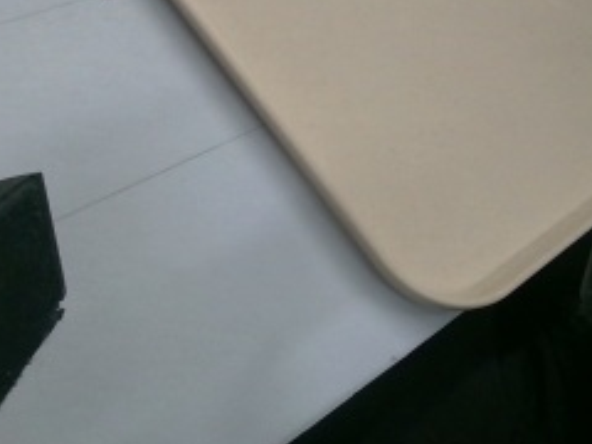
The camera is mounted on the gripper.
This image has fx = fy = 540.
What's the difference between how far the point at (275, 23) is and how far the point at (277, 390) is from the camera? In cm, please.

7.2 centimeters

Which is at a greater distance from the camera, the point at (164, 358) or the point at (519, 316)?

The point at (519, 316)

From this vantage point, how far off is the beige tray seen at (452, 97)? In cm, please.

25.0 centimeters

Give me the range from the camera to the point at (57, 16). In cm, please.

22.7 centimeters

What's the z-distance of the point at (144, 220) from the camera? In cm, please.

19.3 centimeters

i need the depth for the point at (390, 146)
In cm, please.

22.9 centimeters

